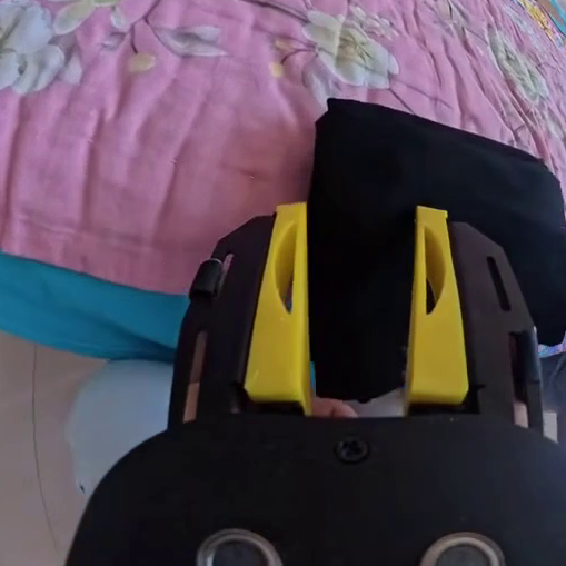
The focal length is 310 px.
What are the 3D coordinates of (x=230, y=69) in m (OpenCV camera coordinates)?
(-0.051, -0.166, 0.215)

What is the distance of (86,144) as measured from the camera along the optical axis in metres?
0.18

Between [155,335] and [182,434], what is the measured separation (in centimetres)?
17.6

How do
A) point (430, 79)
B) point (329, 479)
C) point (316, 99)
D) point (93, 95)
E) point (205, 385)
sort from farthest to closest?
point (430, 79) > point (316, 99) > point (93, 95) > point (205, 385) > point (329, 479)

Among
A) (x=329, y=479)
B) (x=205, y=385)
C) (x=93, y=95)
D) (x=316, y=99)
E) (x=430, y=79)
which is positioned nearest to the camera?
(x=329, y=479)

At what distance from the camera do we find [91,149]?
0.596 feet

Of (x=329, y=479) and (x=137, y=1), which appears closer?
(x=329, y=479)

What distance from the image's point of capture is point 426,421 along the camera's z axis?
5.4 cm

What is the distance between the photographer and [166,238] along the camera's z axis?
0.20 meters

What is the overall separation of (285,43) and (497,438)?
1.014ft

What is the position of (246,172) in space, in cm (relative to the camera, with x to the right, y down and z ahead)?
(-2.8, -7.5, 21.3)

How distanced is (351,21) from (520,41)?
58.7 cm

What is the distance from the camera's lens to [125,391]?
23.1 cm

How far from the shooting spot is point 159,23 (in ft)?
0.64

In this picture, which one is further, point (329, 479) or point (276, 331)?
point (276, 331)

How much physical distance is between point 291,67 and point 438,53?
0.823 feet

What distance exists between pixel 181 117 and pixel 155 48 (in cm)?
7.1

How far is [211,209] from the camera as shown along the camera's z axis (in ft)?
0.68

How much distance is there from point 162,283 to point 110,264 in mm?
37

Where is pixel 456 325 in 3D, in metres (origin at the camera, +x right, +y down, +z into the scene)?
(0.043, 0.013, 0.072)

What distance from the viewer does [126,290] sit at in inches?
8.02

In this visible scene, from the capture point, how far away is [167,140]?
7.81 inches

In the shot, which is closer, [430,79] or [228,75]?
[228,75]
